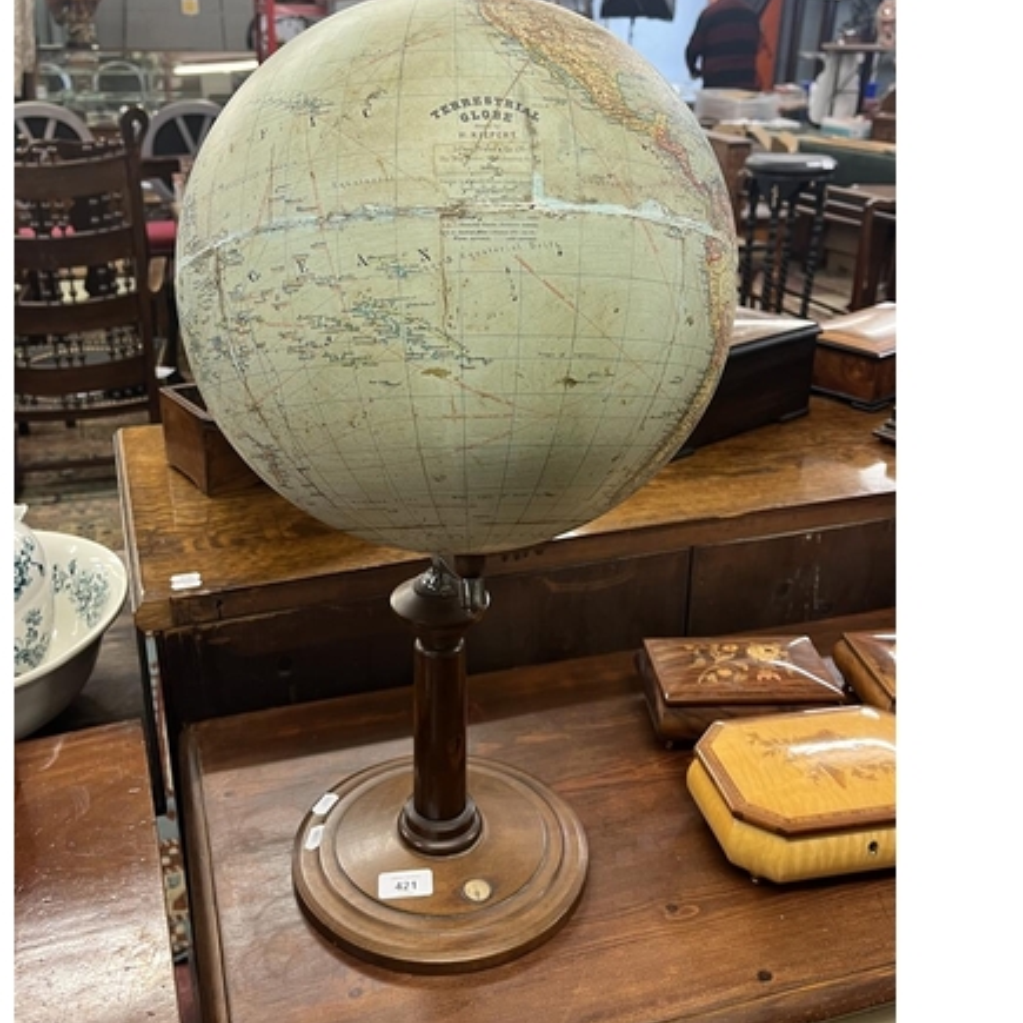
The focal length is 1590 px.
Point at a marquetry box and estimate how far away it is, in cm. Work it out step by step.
Pixel: (800, 791)
Opposite edges: (687, 786), (894, 796)
Span in pixels = sqrt((894 - 687)^2 + (796 - 786)^2) = 207 px
Physical span ≈ 15.1 cm
Depth = focal length * physical span / span in pixels = 1590 * 15.1 / 207 = 116.0 cm
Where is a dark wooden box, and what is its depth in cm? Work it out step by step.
Pixel: (732, 680)
Opposite edges: (645, 687), (838, 671)
Span in pixels = sqrt((838 - 645)^2 + (687 - 671)^2) = 194 px
Physical span ≈ 15.8 cm
Depth = focal length * physical span / span in pixels = 1590 * 15.8 / 194 = 129.5 cm
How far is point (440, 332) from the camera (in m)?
0.91
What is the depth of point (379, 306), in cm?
90.7
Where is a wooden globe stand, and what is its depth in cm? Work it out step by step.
Pixel: (440, 821)
Opposite edges: (436, 972), (445, 563)
Span in pixels = sqrt((445 - 436)^2 + (972 - 563)^2) = 409 px
Physical span ≈ 29.3 cm
Depth = focal length * physical span / span in pixels = 1590 * 29.3 / 409 = 113.9 cm
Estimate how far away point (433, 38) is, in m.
0.93
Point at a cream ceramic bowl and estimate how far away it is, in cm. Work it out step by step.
Pixel: (71, 629)
Opposite edges: (34, 732), (95, 542)
Span in pixels = sqrt((95 - 34)^2 + (732 - 542)^2) = 200 px
Physical span ≈ 17.0 cm
Depth = focal length * physical span / span in pixels = 1590 * 17.0 / 200 = 135.2 cm
